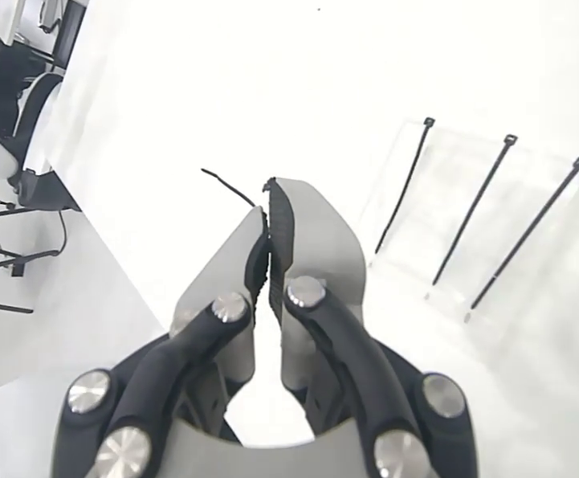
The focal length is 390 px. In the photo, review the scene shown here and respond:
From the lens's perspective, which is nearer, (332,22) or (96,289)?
(332,22)

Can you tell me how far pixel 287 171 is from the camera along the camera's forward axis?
0.316 meters

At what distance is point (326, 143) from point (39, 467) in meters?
0.509

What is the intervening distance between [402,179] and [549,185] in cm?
8.2

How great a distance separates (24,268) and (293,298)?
3.172 metres

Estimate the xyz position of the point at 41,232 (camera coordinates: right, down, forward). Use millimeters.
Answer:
(-1738, -59, 2459)

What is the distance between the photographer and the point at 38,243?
246.1 centimetres

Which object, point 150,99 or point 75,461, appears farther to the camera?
point 150,99

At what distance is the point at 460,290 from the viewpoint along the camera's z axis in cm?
22.9

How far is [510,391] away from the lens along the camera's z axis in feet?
0.693

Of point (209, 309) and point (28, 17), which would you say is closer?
point (209, 309)

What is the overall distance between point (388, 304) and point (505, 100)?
0.147 m

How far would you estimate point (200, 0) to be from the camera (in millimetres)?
409

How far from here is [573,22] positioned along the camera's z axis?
7.84 inches

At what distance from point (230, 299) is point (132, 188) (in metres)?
0.439

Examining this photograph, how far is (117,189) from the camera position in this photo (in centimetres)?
49.2

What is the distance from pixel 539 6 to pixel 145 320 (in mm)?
1719

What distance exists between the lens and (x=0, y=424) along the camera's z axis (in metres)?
0.453

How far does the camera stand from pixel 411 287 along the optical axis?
24.6 cm

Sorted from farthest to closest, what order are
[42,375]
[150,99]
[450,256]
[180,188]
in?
[42,375], [150,99], [180,188], [450,256]

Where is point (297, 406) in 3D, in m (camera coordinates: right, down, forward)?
(0.007, 0.127, 0.290)

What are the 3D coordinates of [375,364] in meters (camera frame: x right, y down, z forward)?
(0.017, 0.024, 0.075)

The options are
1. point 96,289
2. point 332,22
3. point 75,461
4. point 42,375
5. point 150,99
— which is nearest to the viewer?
point 75,461
